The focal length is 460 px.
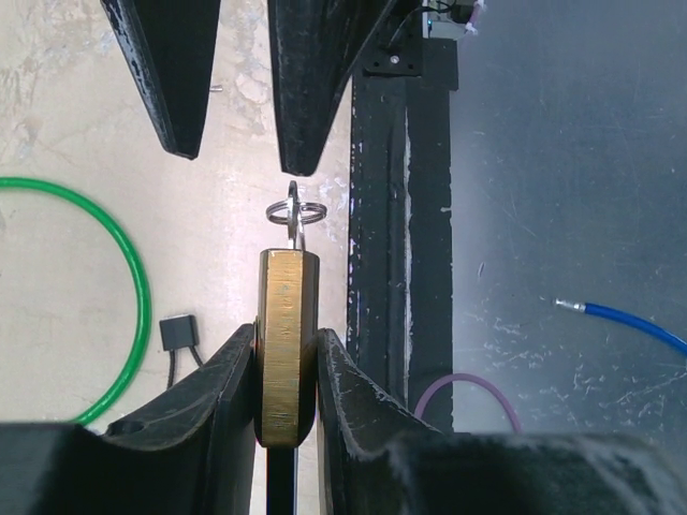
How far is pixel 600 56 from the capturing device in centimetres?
58.3

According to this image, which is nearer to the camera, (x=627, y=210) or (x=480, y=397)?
(x=480, y=397)

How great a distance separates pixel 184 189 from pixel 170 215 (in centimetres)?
3.2

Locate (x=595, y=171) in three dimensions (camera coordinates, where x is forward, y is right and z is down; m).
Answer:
(0.552, 0.290, -0.100)

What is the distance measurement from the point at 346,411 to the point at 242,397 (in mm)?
20

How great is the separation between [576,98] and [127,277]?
0.555m

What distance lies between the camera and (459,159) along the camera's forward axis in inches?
20.94

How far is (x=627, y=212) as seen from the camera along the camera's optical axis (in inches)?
21.55

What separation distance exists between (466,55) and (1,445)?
610 millimetres

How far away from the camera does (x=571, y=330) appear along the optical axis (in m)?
0.511

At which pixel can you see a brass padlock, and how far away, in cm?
(287,342), 10.5 cm

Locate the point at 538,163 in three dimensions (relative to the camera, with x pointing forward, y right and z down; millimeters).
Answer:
(544, 222, -108)

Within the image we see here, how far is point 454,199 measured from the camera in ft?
1.711

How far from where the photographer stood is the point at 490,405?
1.584 feet

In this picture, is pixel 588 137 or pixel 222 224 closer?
pixel 222 224

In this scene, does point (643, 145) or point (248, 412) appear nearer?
point (248, 412)

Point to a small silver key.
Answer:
(293, 215)

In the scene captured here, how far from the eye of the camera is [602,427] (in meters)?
0.494

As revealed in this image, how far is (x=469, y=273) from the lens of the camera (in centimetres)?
50.8
